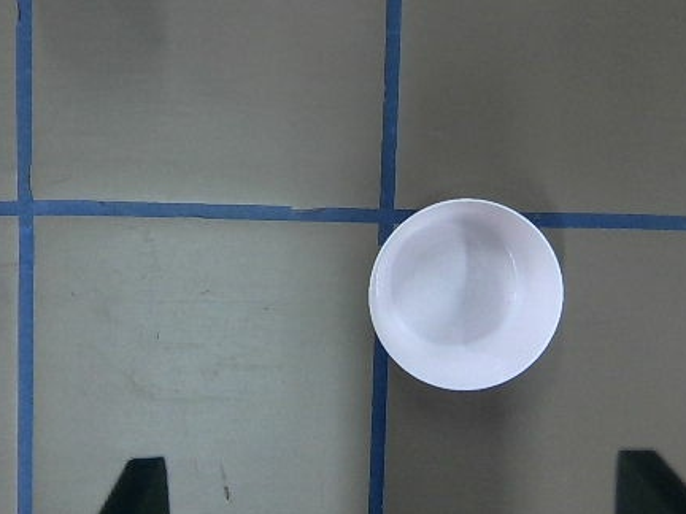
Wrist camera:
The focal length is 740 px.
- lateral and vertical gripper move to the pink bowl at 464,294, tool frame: Right 7.6 cm, down 4.0 cm
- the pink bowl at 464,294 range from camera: 49.6 cm
